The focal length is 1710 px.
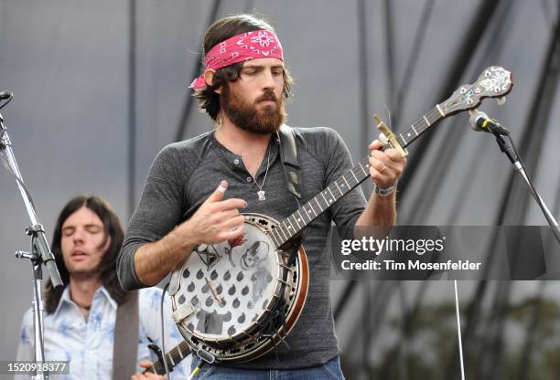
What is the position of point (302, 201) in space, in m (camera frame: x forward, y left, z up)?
(5.14, -0.07, -0.03)

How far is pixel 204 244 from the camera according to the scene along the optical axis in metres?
5.16

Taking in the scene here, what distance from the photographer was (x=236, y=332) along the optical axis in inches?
190

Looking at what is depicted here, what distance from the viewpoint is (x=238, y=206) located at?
4.79 metres

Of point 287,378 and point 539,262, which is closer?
point 287,378

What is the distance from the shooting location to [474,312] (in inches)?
301

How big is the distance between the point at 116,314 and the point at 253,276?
2765 mm

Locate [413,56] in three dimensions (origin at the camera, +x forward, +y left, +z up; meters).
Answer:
(8.10, -0.63, 0.63)

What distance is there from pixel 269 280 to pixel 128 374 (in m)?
2.56

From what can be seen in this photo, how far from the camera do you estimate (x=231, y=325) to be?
4.92 m

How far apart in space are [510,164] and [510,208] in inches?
8.9

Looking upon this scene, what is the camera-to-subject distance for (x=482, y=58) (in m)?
7.97

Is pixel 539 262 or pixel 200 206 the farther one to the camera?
pixel 539 262

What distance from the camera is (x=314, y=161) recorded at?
5.33m

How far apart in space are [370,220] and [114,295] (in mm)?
3188

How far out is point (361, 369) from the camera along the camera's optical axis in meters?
7.78

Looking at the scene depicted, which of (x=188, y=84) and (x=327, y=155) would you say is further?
(x=188, y=84)

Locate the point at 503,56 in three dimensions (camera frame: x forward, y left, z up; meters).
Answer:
(7.93, -1.04, 0.62)

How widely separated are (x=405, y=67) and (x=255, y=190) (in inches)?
119

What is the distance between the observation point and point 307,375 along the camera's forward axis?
477 centimetres

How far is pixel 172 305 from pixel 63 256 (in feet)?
9.49
